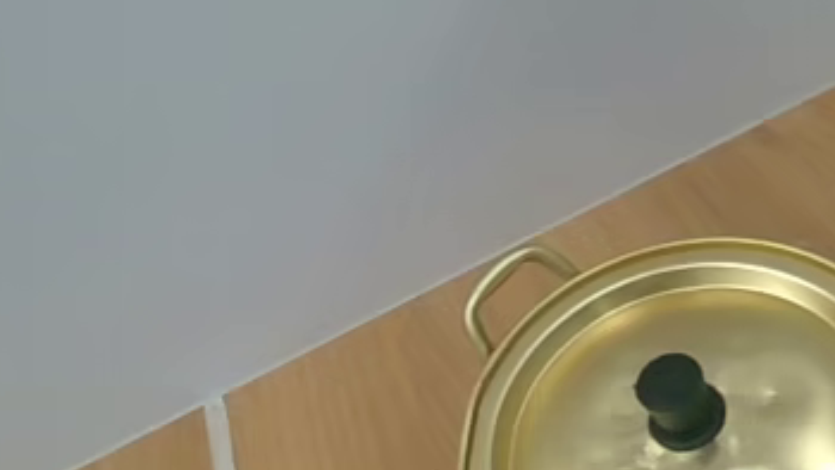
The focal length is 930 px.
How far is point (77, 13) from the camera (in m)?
0.351
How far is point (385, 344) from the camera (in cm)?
49.7
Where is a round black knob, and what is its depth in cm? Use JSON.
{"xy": [685, 409], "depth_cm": 30.2}
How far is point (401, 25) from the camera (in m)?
0.399
